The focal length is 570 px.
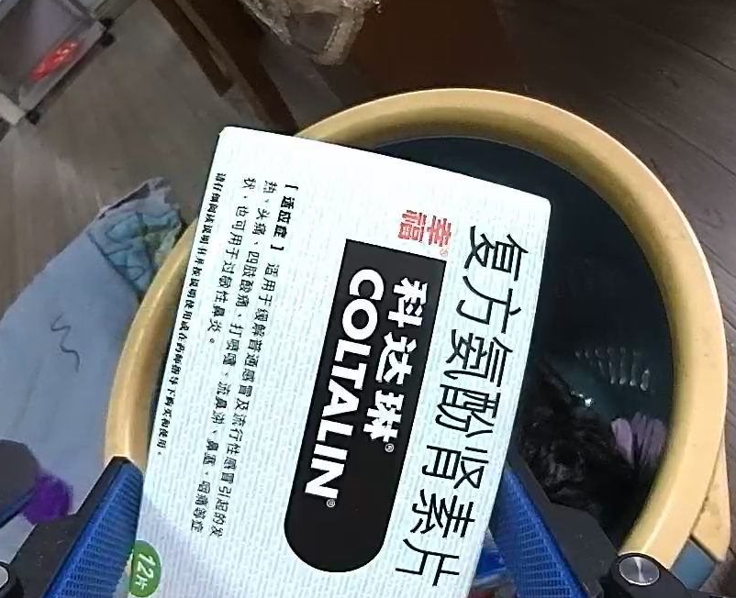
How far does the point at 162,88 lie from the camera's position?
1.002 m

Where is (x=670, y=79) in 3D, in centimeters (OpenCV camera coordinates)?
(32.4, -23.2, 50.5)

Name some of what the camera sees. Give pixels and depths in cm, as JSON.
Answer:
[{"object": "white medicine box", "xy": [333, 445], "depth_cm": 10.5}]

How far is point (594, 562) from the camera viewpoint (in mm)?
82

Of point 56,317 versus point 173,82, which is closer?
point 56,317

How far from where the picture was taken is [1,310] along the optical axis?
0.945 meters

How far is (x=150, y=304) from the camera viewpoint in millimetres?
270

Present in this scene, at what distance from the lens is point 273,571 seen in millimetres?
102

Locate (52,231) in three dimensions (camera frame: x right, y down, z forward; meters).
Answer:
(-0.602, -0.135, 0.962)

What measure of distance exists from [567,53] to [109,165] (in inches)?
31.78

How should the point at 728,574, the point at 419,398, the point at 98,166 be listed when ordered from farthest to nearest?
the point at 98,166
the point at 728,574
the point at 419,398

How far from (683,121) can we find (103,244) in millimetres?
538

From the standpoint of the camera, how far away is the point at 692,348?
15.1 centimetres

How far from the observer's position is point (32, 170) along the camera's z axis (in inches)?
46.52

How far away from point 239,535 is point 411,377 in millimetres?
46

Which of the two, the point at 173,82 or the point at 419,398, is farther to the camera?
the point at 173,82

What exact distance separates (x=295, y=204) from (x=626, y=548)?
12.8 cm

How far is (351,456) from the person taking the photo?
0.105 m
